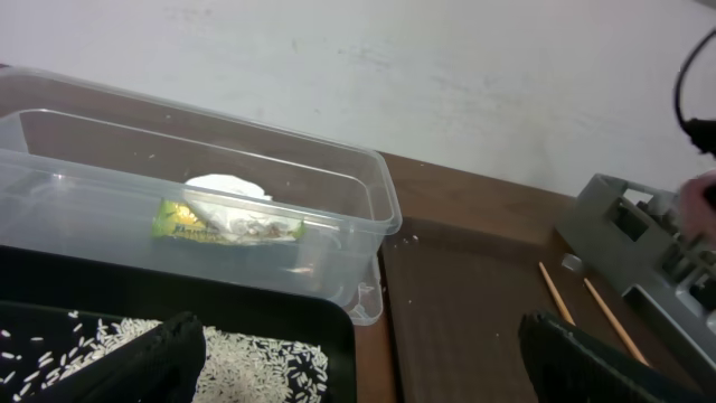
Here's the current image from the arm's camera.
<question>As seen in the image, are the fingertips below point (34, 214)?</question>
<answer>yes</answer>
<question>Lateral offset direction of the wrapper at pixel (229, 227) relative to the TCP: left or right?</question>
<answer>left</answer>
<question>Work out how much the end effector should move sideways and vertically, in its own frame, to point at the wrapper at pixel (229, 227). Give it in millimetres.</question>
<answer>left: 87 mm, down: 50 mm</answer>
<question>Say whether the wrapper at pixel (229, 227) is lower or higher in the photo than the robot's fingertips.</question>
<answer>higher</answer>
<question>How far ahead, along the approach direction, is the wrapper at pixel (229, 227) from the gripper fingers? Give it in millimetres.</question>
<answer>139 mm</answer>
